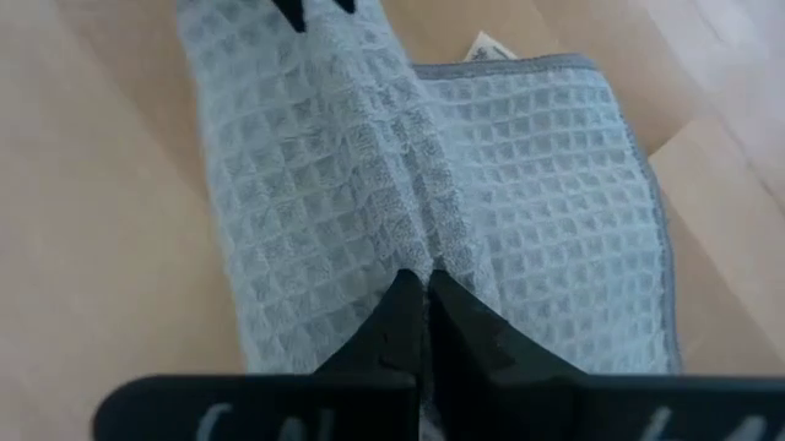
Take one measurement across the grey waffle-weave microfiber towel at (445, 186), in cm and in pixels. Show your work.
Physical size ≈ 16.5 cm
Opposite edges: (209, 186), (656, 186)
Size in the image = 656 - 209 = 447 px
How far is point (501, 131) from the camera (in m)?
0.145
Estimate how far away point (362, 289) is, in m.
0.114
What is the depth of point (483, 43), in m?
0.152
